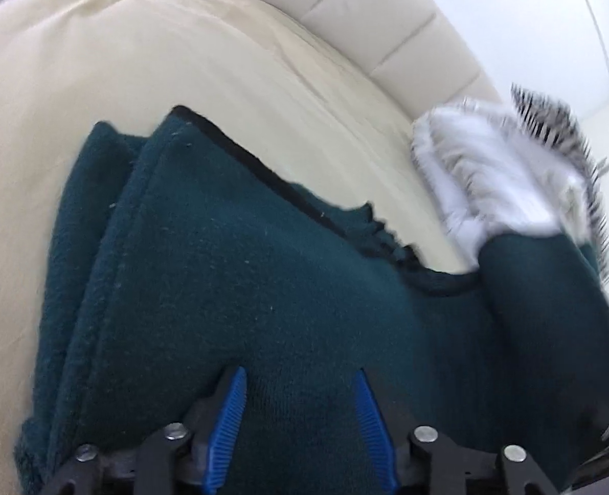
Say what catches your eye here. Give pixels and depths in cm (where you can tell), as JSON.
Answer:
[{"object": "white duvet", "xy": [487, 168], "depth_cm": 58.7}, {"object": "dark teal sweater", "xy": [246, 296], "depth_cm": 12.8}, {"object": "zebra-striped pillow", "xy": [559, 127]}, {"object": "padded headboard", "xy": [364, 24]}]

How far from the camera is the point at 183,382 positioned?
0.298ft

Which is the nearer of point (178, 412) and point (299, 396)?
point (178, 412)

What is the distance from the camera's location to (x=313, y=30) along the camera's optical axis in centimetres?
117.7

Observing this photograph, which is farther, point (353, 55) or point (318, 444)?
point (353, 55)

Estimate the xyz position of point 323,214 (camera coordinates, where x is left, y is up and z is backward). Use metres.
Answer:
(-0.013, 0.022, -0.210)

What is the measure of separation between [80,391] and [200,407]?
37mm

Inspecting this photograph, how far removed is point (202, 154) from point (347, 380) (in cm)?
13.4

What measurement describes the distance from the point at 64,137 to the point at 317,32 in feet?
4.694

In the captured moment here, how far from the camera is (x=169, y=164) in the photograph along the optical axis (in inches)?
5.22

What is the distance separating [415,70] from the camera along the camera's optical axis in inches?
52.78

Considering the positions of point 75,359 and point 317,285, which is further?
point 317,285

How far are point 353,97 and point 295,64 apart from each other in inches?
10.88

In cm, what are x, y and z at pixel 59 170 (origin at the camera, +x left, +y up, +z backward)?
(10.4, 3.8, -10.2)

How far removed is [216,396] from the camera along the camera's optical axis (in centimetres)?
8.4

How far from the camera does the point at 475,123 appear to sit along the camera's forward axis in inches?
25.32

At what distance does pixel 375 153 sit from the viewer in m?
0.504

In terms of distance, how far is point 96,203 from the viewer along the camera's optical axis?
0.100 m
